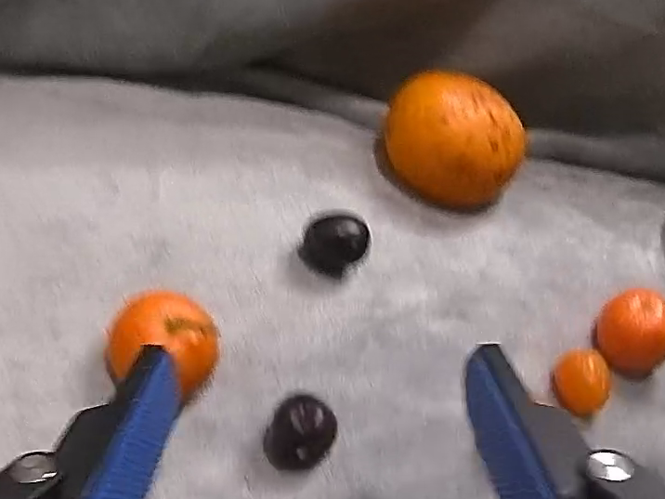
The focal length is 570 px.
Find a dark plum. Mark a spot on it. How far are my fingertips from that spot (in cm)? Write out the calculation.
Where the fingertips would meet: at (321, 356), depth ≈ 13.1 cm
Dark plum: at (299, 431), depth ≈ 16.8 cm
Forward = object depth − fingertip depth = 16.8 − 13.1 = 3.7 cm
Right of the fingertips ≈ -0.7 cm
Down from the fingertips ≈ 3.5 cm
Distance = √(forward² + right² + down²) = √(3.7² + (-0.7)² + 3.5²) = 5.1 cm
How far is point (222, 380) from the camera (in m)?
0.190
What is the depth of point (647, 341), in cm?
22.2
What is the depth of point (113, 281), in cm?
20.6
